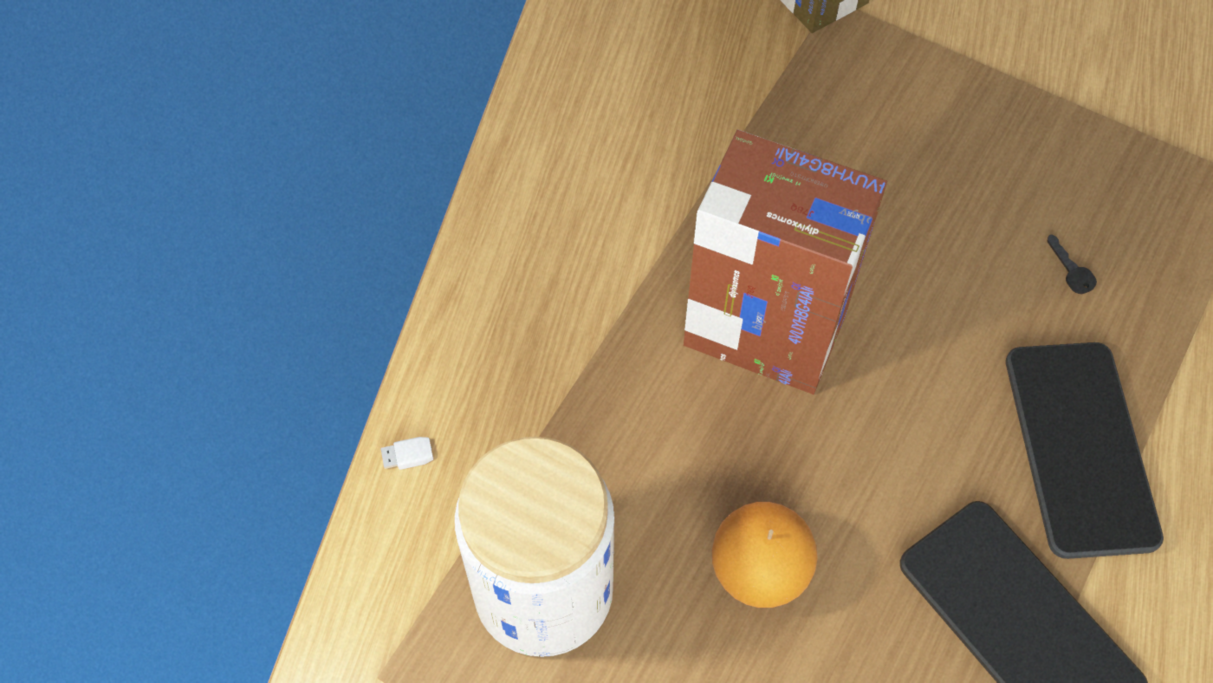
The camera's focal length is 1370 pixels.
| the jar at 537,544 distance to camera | 719 millimeters |
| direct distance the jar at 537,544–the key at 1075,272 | 469 millimeters |
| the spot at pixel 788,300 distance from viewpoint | 836 millimeters |
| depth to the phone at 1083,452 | 896 millimeters |
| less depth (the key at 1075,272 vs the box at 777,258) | The box |
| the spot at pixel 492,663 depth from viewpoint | 837 millimeters |
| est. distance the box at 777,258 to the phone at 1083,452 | 260 millimeters |
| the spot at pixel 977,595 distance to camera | 850 millimeters |
